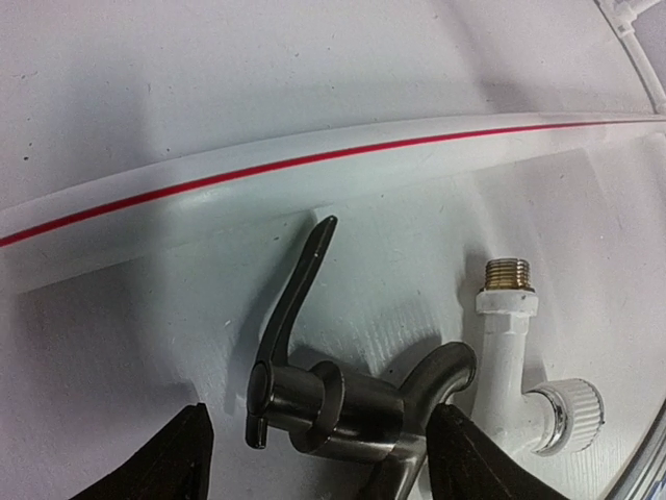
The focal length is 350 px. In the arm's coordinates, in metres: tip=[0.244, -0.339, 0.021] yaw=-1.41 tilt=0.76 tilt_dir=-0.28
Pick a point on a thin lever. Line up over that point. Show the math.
Thin lever: at (297, 291)
Where the gripper would land: (325, 422)
Gap right in the image ≈ -0.003 m
Gap up in the image ≈ 0.040 m
Image right, in the arm's axes = (cos(yaw), sin(yaw)) = (cos(-1.41), sin(-1.41)) = (0.160, -0.987)
Image up, in the arm's axes = (-sin(yaw), cos(yaw)) = (0.987, 0.160)
Move = gap right × image right + gap up × image up = -0.003 × (0.160, -0.987) + 0.040 × (0.987, 0.160) = (0.039, 0.009) m
New position = tip + move = (0.244, -0.339) + (0.039, 0.009) = (0.283, -0.330) m
Distance to move = √(0.039² + 0.009²) = 0.040 m
Lined up already (within 0.02 m)? 0.040 ≥ 0.02, so no
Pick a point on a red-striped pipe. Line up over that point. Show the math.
Red-striped pipe: at (313, 167)
Where the gripper would land: (325, 422)
Gap right in the image ≈ -0.006 m
Gap up in the image ≈ 0.074 m
Image right, in the arm's axes = (cos(yaw), sin(yaw)) = (cos(-1.41), sin(-1.41)) = (0.160, -0.987)
Image up, in the arm's axes = (-sin(yaw), cos(yaw)) = (0.987, 0.160)
Move = gap right × image right + gap up × image up = -0.006 × (0.160, -0.987) + 0.074 × (0.987, 0.160) = (0.072, 0.018) m
New position = tip + move = (0.244, -0.339) + (0.072, 0.018) = (0.316, -0.321) m
Distance to move = √(0.072² + 0.018²) = 0.074 m
Lined up already (within 0.02 m)? 0.074 ≥ 0.02, so no
